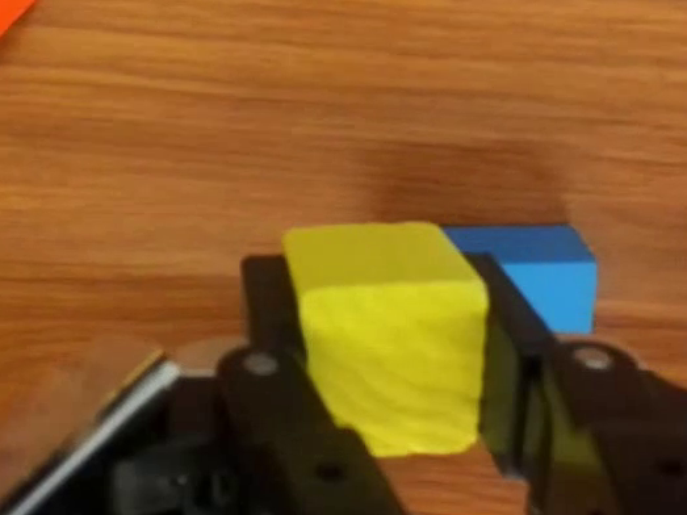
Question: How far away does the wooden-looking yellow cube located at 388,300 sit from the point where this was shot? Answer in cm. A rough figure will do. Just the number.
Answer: 15

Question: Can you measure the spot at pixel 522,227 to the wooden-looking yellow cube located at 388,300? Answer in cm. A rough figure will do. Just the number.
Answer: 18

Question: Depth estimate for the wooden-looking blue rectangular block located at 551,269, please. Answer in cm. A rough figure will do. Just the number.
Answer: 30

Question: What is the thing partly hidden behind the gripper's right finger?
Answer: It is a blue block.

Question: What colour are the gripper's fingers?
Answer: Black or very dark

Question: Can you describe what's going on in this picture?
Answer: A dark gripper is holding a yellow block between its two fingers above a wood-grain surface. A blue block sits just behind it to the right, and a bit of something orange-red shows in the top left corner.

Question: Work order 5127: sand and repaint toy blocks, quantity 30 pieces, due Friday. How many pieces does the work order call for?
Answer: The work order calls for 30 pieces.

